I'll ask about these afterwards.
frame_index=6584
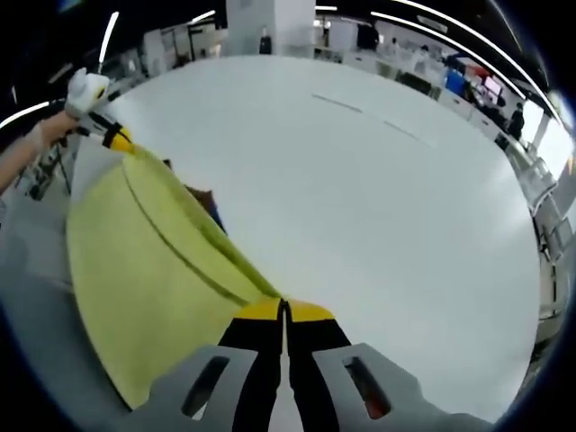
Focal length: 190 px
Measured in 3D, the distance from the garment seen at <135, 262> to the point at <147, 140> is 0.29 metres.
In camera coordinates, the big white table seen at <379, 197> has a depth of 0.20 metres.
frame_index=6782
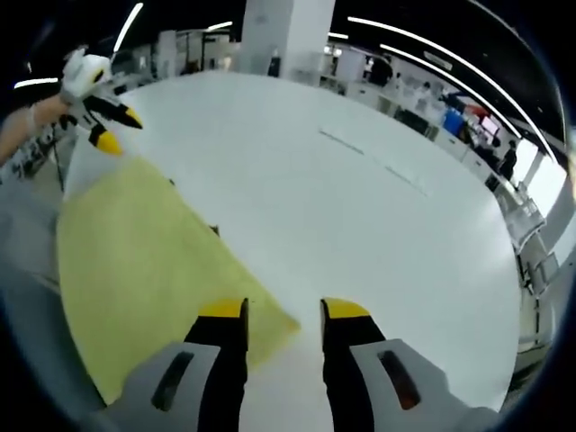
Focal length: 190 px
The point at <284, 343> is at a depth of 0.13 metres.
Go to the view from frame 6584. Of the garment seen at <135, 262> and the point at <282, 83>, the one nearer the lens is the garment seen at <135, 262>.
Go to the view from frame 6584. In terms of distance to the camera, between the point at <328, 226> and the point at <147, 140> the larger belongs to the point at <147, 140>.
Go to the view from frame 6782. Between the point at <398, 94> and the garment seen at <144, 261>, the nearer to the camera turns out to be the garment seen at <144, 261>.
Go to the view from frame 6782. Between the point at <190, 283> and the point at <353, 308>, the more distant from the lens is the point at <190, 283>.
